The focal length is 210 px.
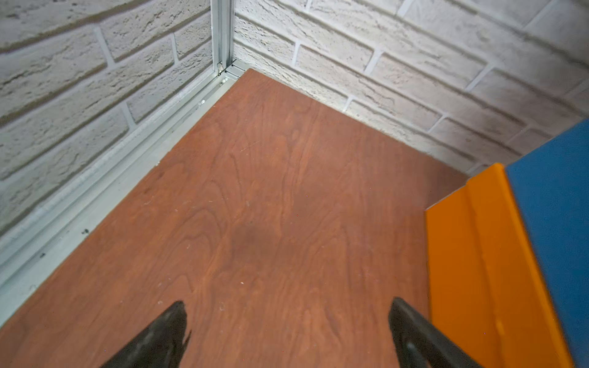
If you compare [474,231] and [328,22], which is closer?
[474,231]

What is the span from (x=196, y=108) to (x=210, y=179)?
0.163 m

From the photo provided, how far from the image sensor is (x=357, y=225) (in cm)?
30.4

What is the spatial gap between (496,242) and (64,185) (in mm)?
510

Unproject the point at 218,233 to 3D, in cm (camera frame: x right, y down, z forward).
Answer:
(-8.7, 5.0, 25.0)

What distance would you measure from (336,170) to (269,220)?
0.147 m

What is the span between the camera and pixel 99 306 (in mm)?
192

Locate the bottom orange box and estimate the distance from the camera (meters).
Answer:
(477, 270), 0.230 meters

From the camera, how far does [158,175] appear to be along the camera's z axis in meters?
0.271

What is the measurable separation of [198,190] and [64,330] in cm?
16.5

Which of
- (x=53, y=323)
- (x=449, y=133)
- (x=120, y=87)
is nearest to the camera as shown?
(x=53, y=323)

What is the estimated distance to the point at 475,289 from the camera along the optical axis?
0.736ft

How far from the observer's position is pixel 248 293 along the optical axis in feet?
0.737

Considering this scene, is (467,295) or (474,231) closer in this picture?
(467,295)

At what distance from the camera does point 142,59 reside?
294mm

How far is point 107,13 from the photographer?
22.9 centimetres

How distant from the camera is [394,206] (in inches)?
13.39

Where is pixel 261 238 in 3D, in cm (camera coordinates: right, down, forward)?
(-3.6, 5.8, 26.0)
